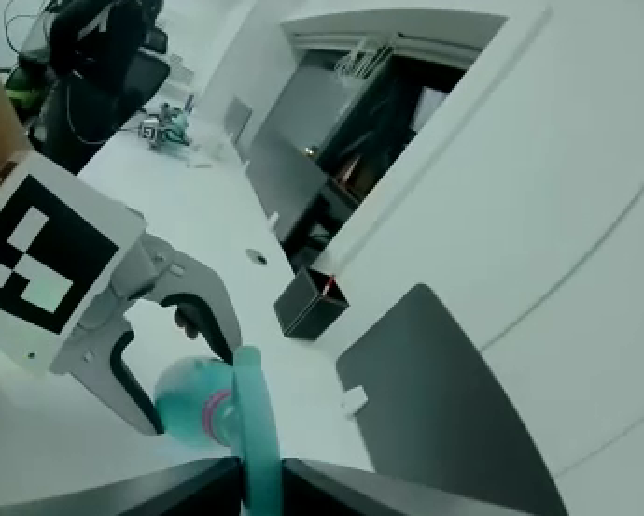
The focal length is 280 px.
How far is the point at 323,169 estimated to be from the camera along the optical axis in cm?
159.0

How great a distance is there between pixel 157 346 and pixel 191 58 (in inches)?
112.23

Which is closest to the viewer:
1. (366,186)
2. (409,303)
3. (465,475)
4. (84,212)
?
(84,212)

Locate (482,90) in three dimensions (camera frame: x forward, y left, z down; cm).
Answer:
(69.2, -43.3, -44.7)

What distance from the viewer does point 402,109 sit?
4.697 feet

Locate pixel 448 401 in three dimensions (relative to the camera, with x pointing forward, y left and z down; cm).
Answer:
(35.3, -18.3, 18.9)

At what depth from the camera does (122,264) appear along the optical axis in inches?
4.47

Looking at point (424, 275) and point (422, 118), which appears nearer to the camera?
point (424, 275)

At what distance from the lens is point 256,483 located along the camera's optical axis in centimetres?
8.0

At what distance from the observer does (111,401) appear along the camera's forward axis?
129mm

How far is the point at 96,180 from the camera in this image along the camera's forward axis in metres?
0.520

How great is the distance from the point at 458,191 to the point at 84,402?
83.1cm

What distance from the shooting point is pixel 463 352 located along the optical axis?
366 mm

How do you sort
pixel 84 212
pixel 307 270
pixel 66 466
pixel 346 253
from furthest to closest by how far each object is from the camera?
1. pixel 346 253
2. pixel 307 270
3. pixel 66 466
4. pixel 84 212

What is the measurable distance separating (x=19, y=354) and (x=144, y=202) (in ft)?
1.966

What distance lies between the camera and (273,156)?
3.449ft

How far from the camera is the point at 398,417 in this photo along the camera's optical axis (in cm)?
39.4

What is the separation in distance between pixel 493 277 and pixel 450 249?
0.123 meters

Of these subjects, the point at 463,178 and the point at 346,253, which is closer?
the point at 463,178

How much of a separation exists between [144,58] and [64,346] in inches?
87.00

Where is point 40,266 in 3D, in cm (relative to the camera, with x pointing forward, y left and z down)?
(7.5, 10.6, -0.2)

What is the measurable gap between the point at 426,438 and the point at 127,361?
421 mm

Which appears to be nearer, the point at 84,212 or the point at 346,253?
the point at 84,212
